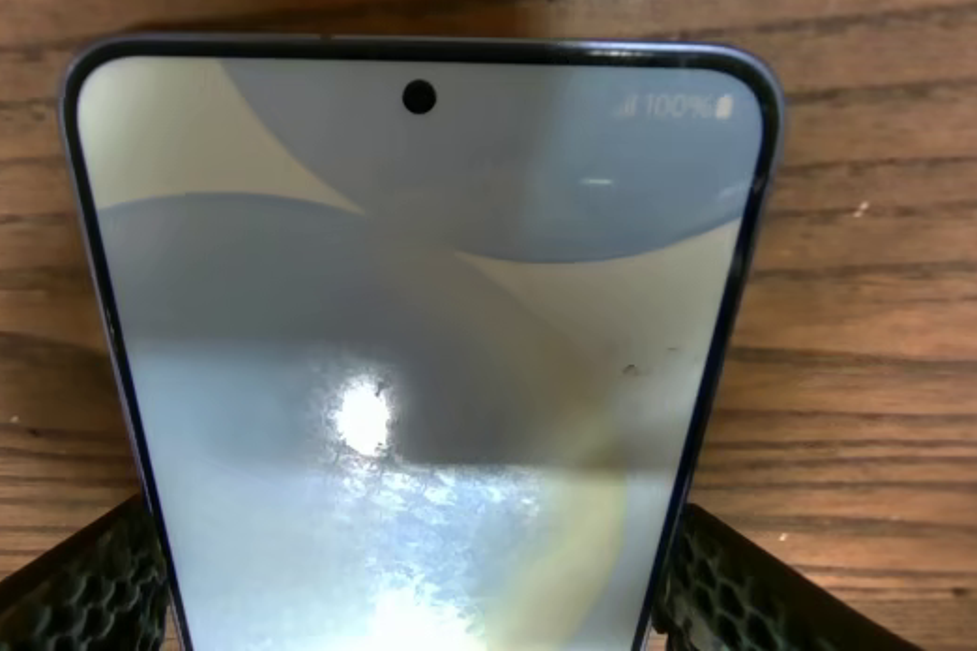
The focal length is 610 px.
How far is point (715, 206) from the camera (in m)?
0.073
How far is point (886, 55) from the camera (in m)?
0.068
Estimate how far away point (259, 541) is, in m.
0.093
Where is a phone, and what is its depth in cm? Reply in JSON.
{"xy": [422, 227], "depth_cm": 7.3}
